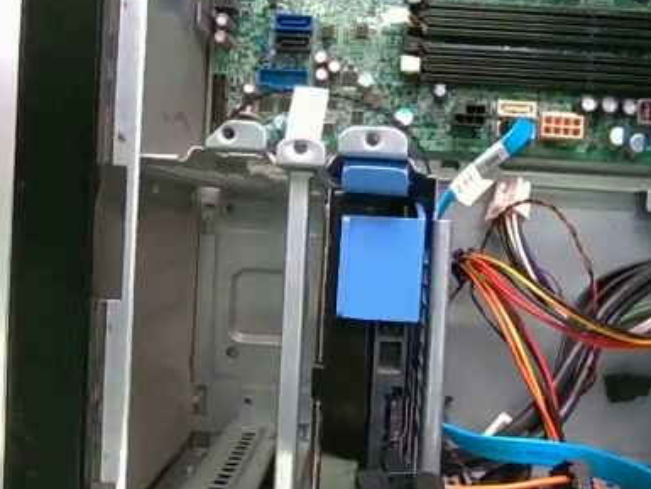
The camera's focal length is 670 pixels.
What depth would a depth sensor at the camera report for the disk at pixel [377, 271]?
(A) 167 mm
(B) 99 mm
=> A
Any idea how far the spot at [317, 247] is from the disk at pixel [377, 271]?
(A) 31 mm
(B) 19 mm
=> B
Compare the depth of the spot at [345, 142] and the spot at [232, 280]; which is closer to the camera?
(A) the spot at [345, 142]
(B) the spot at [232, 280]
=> A
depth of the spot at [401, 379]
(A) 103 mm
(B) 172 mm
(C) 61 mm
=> B
